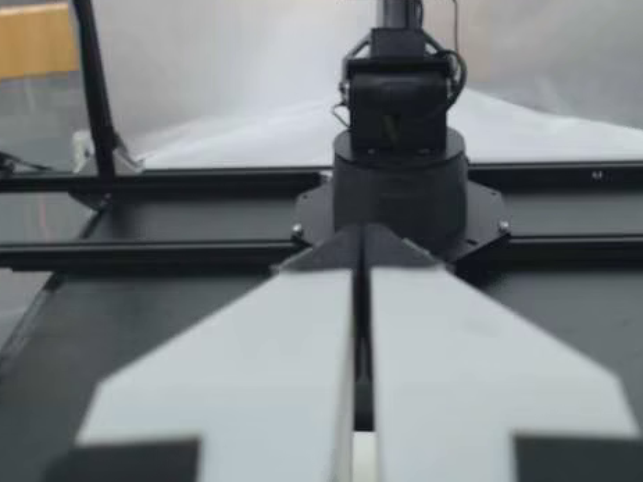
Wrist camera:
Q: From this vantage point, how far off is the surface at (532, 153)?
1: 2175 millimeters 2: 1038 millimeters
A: 2
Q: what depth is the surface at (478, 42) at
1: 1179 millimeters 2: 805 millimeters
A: 1
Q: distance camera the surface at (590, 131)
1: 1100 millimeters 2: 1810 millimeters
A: 1
